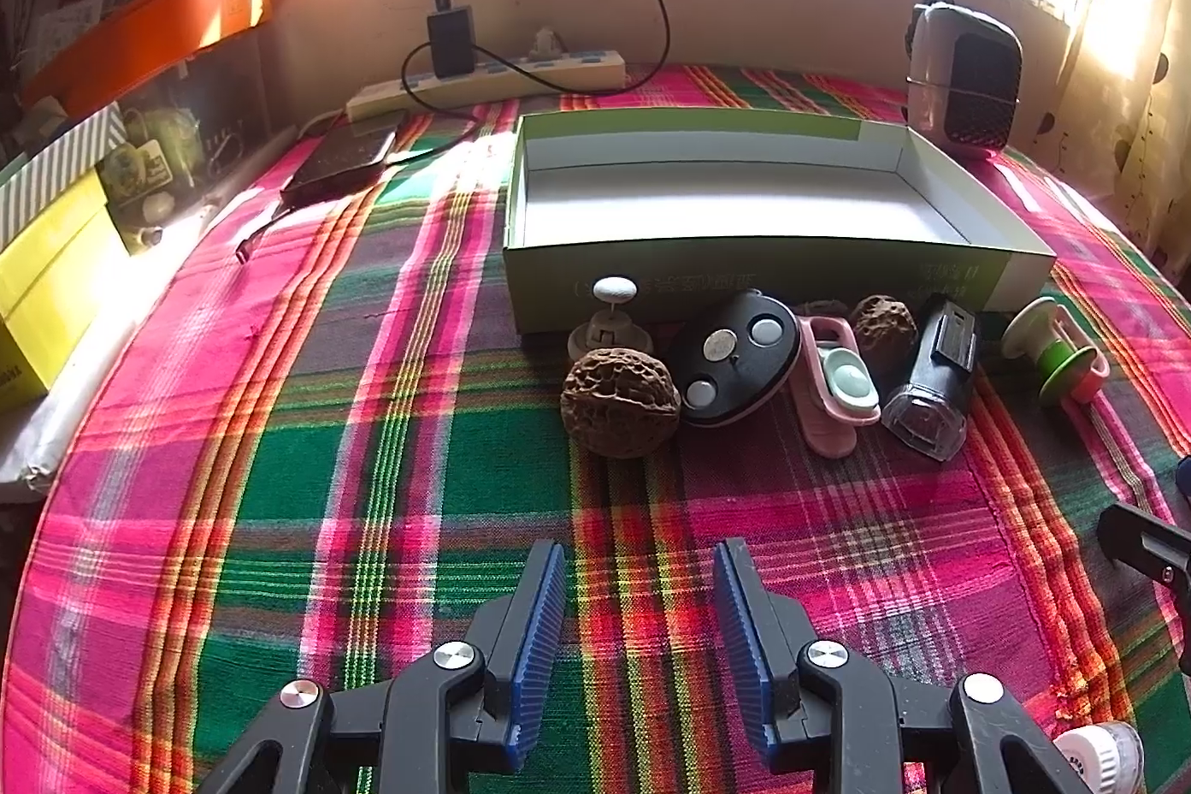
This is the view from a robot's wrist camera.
Q1. Could you work out the distance between the power strip located at 492,80 and the walnut located at 621,405? I need it in mm. Format: JSON
A1. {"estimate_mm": 396}

Q2. which is deeper the walnut located at 621,405 or the power strip
Format: JSON
A2. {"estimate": "power strip"}

Q3. Would the walnut located at 621,405 go between two walls 50 mm apart? Format: JSON
A3. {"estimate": true}

